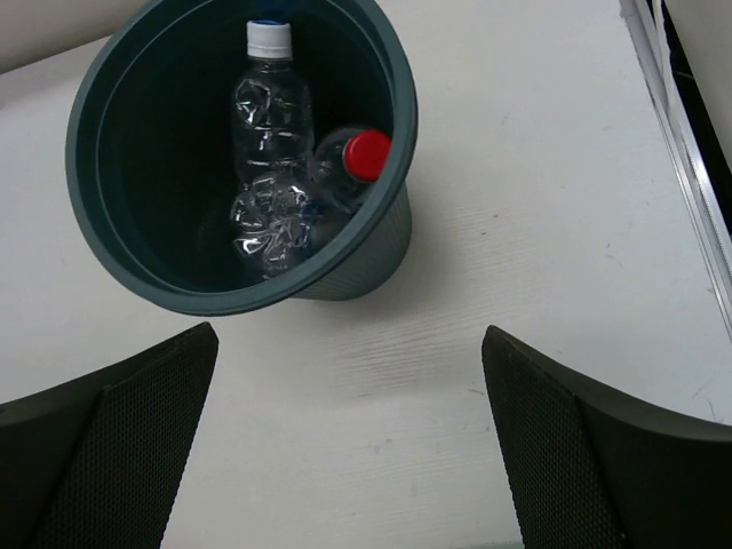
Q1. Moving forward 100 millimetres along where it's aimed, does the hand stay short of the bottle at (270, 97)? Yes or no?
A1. Yes.

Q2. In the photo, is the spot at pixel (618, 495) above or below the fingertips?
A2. Below.

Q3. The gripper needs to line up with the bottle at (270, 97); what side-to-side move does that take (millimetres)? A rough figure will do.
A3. 65 millimetres to the left.

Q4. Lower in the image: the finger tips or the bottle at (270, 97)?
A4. The finger tips.

